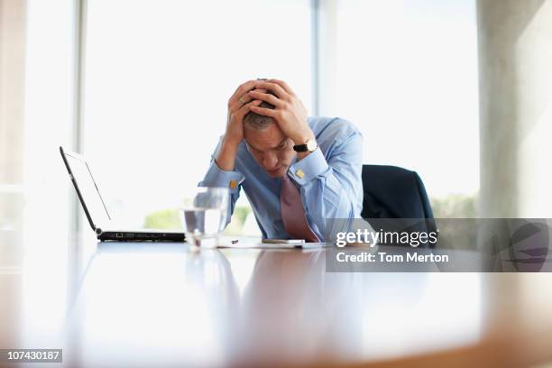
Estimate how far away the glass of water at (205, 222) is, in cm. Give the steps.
Opposite edges: (204, 186), (204, 248)
True size ≈ 12.4 cm
Size in pixels = 248 - 186 = 62 px
Focal length ≈ 560 px
Depth = focal length * true size / size in pixels = 560 * 12.4 / 62 = 112.0 cm
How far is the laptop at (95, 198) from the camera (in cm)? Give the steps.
Opposite edges: (59, 147), (184, 241)
True size ≈ 44.5 cm
Size in pixels = sqrt((184 - 59)^2 + (241 - 147)^2) = 156 px
Depth = focal length * true size / size in pixels = 560 * 44.5 / 156 = 159.7 cm
